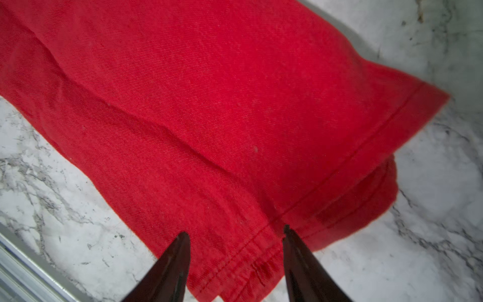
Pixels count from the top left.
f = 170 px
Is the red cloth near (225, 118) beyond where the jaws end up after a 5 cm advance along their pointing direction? Yes
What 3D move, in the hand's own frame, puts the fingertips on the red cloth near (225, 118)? 1.0 cm to the left, 4.5 cm up, 7.2 cm forward
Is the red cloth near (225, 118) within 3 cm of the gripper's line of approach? No
